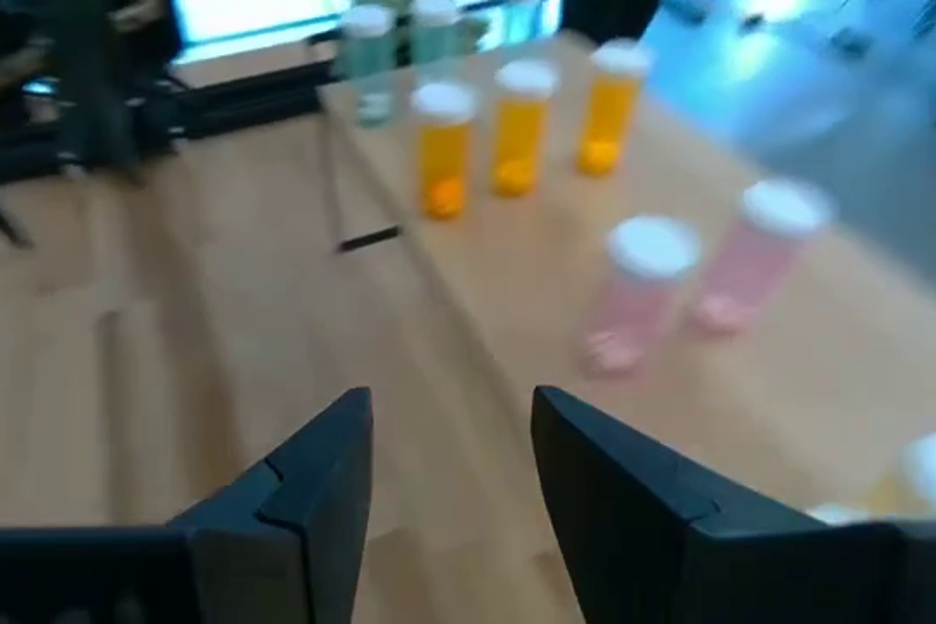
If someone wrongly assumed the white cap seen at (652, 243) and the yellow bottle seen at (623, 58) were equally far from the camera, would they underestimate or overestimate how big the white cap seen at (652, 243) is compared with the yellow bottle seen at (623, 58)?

overestimate

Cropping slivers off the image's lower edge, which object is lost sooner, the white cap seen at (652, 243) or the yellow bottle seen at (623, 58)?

the white cap

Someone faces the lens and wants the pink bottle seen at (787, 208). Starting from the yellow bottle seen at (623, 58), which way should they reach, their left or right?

left

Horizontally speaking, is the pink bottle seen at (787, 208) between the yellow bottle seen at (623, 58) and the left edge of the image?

no

